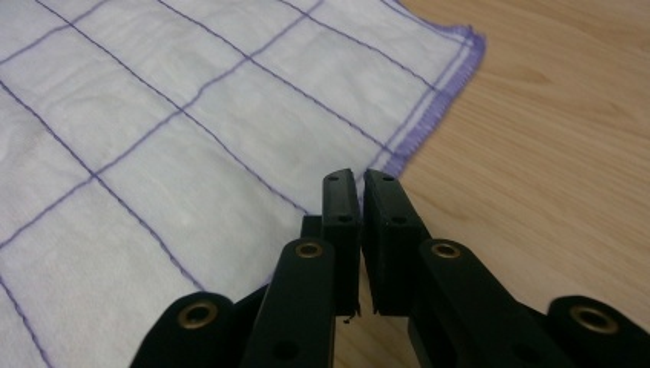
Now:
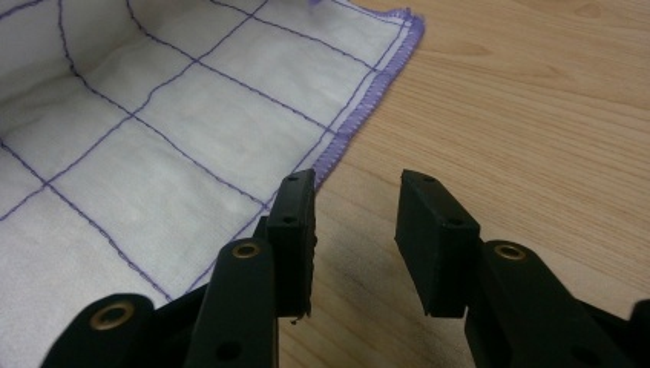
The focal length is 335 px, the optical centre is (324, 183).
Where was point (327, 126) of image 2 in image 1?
[384, 144]
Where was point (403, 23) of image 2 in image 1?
[465, 41]
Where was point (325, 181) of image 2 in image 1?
hidden
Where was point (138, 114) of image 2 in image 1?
[188, 109]
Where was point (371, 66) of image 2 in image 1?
[431, 85]
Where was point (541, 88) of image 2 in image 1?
[602, 126]
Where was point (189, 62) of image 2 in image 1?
[241, 58]
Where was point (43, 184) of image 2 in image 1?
[91, 176]
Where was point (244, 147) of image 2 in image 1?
[299, 158]
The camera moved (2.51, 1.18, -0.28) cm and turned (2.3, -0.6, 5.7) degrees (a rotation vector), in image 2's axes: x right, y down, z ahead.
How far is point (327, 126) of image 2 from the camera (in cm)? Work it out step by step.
Same point in image 1: (384, 144)
Lens distortion: small
Corrected for the turn = (384, 144) rotated by (-2.3, 0.6, -5.7) degrees = (384, 152)
Shift in x = 384 - 327 = 57 px
Pixels from centre = 384 - 324 = 60 px
Depth = (focal length * move right - pixels from centre * move ahead) / shift = (335 * 2.51 - 60 * (-0.28)) / 57 = (840.85 - (-16.8)) / 57 = 857.65 / 57 = 15.0 cm
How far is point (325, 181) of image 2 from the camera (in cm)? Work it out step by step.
Same point in image 1: hidden, so can't triangulate
Depth ~ 13.6 cm
